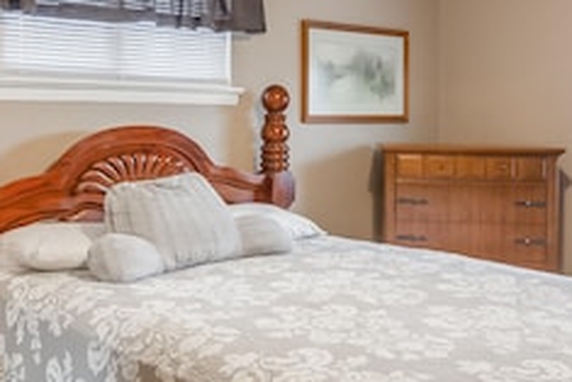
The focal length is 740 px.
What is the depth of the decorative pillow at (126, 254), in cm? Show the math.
Endpoints: (87, 255), (166, 263)
Actual size ≈ 26.5 cm
Size in pixels = √((166 − 87)² + (263 − 255)²) = 79 px
Distance from the camera = focal length × actual size / size in pixels = 740 × 26.5 / 79 = 248.2 cm
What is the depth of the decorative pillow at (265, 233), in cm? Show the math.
Endpoints: (239, 235), (292, 235)
Actual size ≈ 21.1 cm
Size in pixels = 292 − 239 = 53 px
Distance from the camera = focal length × actual size / size in pixels = 740 × 21.1 / 53 = 294.6 cm
